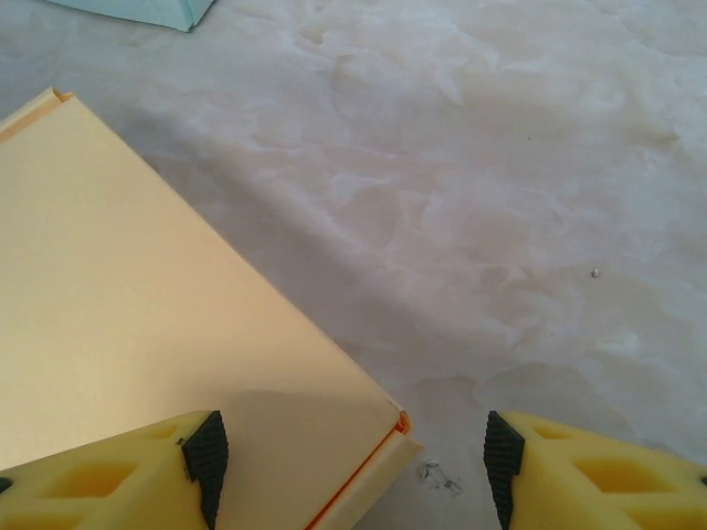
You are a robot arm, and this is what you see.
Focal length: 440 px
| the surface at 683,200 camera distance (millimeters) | 158 |
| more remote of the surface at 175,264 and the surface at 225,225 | surface at 225,225 |
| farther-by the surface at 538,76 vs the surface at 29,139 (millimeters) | 54 |
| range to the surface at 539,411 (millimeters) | 134 |
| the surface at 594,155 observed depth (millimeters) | 168 |
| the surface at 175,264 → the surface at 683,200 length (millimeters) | 175 |
